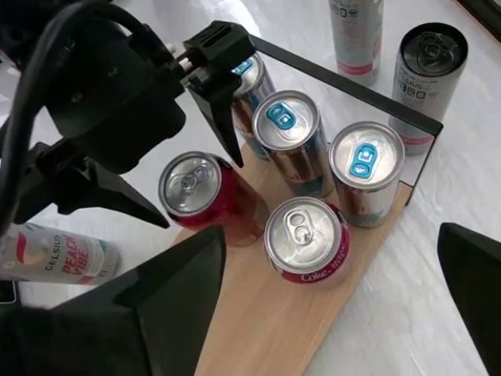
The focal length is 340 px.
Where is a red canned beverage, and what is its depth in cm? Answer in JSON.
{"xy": [306, 239], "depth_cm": 23.7}
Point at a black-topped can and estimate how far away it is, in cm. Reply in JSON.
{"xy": [432, 54], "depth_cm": 28.2}
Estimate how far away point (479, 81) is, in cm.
43.2
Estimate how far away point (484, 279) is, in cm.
8.7
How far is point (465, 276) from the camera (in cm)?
9.5
